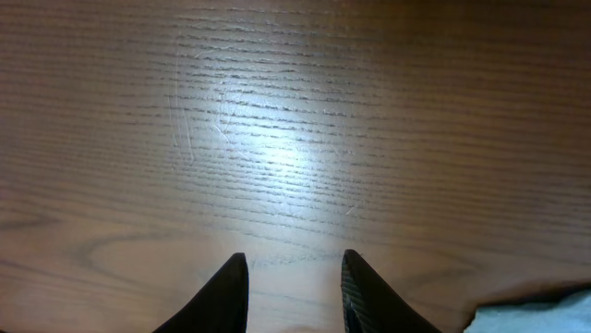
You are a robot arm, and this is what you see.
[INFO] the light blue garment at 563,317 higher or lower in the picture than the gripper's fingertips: lower
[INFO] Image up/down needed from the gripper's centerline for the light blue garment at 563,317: down
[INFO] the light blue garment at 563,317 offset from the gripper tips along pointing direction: 6.7 centimeters
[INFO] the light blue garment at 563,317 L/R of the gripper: right
